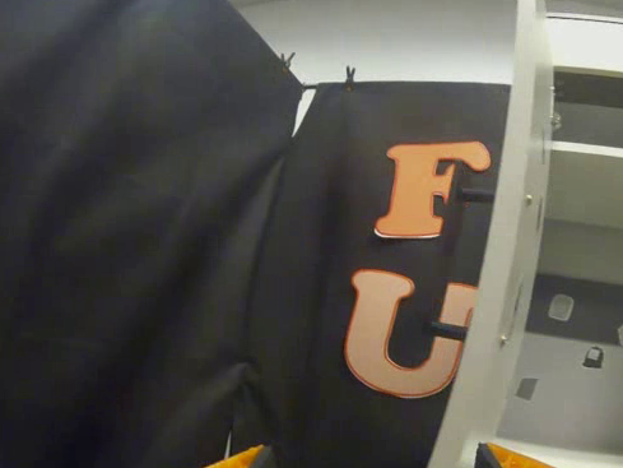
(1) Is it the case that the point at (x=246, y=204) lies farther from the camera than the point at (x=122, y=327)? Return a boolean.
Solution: True
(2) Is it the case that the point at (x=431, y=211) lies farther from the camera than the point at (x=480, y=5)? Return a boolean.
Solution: False
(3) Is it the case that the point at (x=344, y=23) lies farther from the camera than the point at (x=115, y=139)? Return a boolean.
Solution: True
